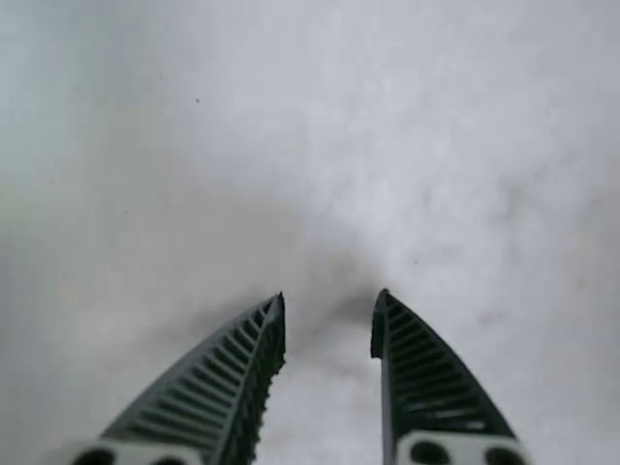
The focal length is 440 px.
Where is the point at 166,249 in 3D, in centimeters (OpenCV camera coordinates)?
(-4.3, 0.5, 13.2)

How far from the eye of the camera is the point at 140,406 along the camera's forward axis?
86 millimetres

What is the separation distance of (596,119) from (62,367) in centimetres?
17.3

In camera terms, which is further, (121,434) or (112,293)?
(112,293)

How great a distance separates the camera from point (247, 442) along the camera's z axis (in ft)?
0.29

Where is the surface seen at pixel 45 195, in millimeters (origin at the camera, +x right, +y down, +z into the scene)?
(-81, -12, 134)

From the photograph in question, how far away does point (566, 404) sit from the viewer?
0.12 m

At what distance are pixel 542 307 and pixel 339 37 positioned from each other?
96 mm

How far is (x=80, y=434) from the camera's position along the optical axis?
138 millimetres

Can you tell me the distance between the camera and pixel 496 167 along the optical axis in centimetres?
12.4

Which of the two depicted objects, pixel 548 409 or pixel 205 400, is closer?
pixel 205 400

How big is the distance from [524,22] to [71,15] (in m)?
0.13

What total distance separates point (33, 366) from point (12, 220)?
0.05 meters

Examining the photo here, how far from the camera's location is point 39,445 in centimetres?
13.9

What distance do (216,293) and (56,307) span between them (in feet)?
0.17

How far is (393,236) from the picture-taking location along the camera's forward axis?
0.13 metres

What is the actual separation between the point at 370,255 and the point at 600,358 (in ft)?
0.23

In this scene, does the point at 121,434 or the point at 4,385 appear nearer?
the point at 121,434

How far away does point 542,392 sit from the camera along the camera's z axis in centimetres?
12.5

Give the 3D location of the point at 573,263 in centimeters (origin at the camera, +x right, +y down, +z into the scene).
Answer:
(7.4, 0.9, 12.3)

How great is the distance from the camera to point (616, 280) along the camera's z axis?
122 mm
